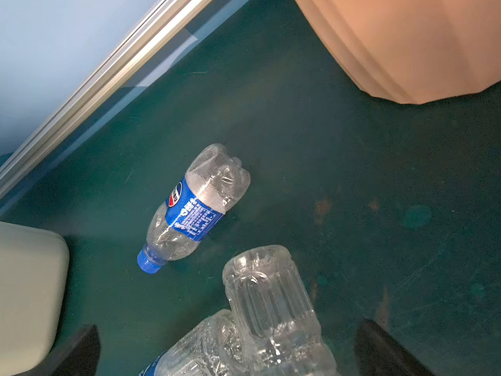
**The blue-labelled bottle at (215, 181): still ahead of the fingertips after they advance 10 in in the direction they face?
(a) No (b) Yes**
(a)

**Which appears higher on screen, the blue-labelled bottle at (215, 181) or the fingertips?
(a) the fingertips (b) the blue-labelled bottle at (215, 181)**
(b)

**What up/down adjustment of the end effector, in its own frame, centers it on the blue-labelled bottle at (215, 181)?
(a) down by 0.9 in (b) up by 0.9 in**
(a)

